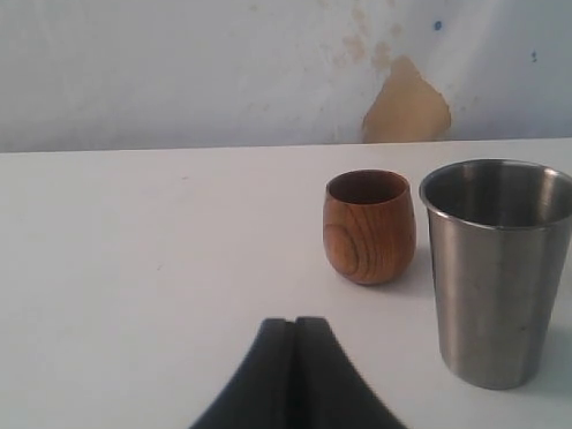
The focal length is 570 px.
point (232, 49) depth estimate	71.2 centimeters
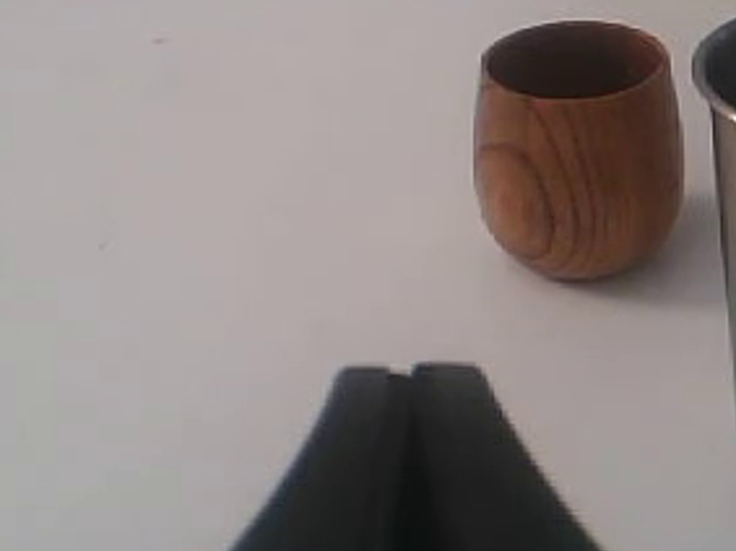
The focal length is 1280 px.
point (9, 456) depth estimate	40.4 centimeters
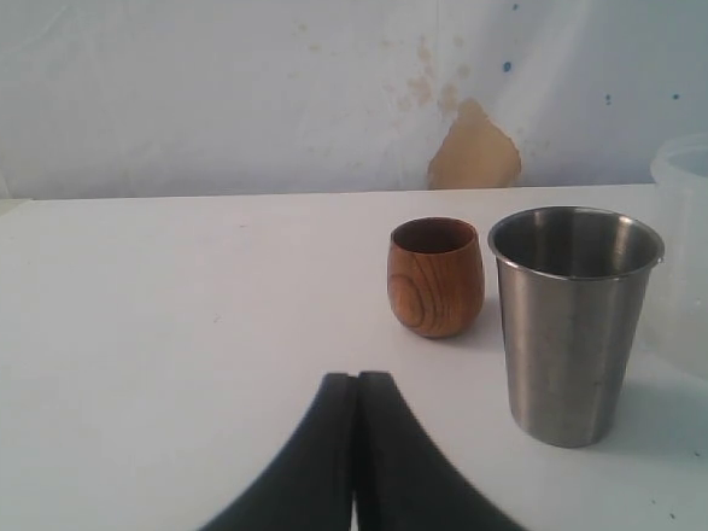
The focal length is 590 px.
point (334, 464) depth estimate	8.2 centimeters
